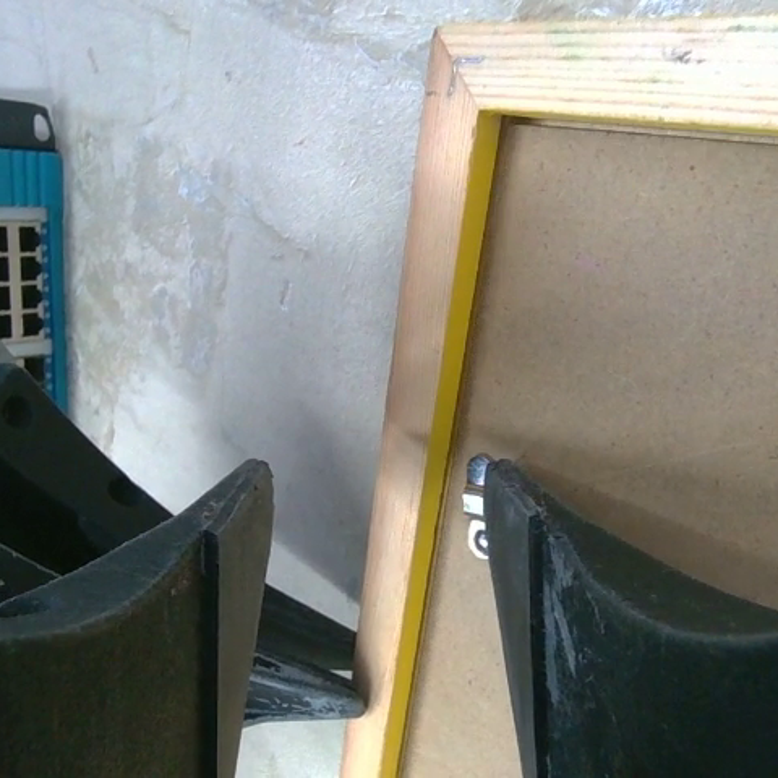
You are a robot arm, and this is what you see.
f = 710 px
[request] how far away is the backing board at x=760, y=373 from the camera in this shot
Use a full sentence.
[reply] Measured from the camera, the backing board is 4.7 inches away.
[request] Find the left/right offset of the backing board relative to the tips of the gripper. Use a full sentence.
[reply] The side offset from the fingertips to the backing board works out to 2.6 inches right.
